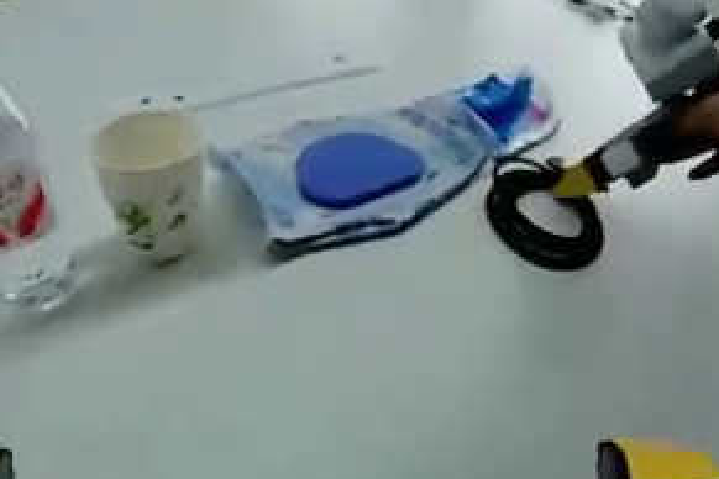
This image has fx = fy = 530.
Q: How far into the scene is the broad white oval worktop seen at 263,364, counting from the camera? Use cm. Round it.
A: ~28 cm
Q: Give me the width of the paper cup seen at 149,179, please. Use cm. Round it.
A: ~6 cm
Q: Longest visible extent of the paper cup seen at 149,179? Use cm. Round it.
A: ~10 cm
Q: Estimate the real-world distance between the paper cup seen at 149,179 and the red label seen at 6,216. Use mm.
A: ~83 mm
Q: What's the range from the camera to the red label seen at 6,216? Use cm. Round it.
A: ~24 cm
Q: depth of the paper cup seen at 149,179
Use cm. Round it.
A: ~28 cm
